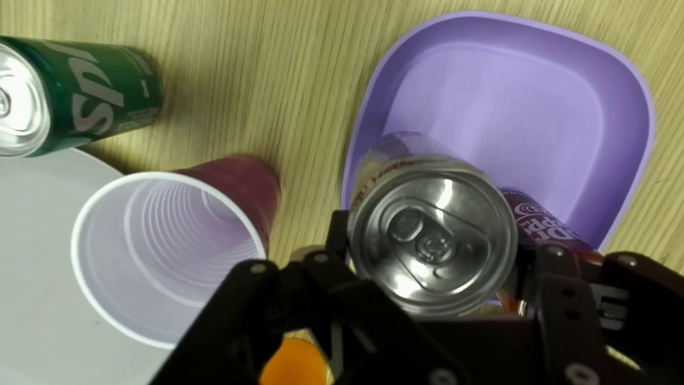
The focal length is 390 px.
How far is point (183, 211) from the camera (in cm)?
25.1
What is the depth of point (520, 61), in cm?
26.4
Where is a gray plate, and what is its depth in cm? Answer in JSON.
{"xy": [62, 348], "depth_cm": 33.9}
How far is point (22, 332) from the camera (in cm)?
33.7
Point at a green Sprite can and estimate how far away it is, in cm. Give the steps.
Location: (79, 87)
Opposite edges: (81, 43), (81, 145)
Apparent size = 145 - 43 = 102 px
Actual size: about 5.5 cm
Depth = focal length * actual size / apparent size = 390 * 5.5 / 102 = 21.0 cm
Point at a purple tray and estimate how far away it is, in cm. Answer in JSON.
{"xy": [516, 90], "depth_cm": 26.9}
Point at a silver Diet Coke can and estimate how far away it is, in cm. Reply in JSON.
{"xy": [433, 230], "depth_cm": 12.9}
